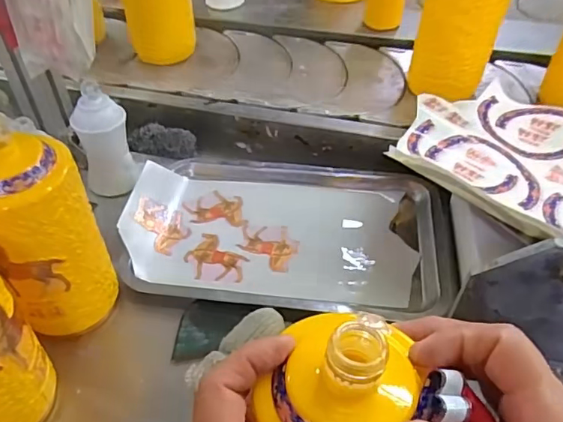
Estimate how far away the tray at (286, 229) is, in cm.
50.7
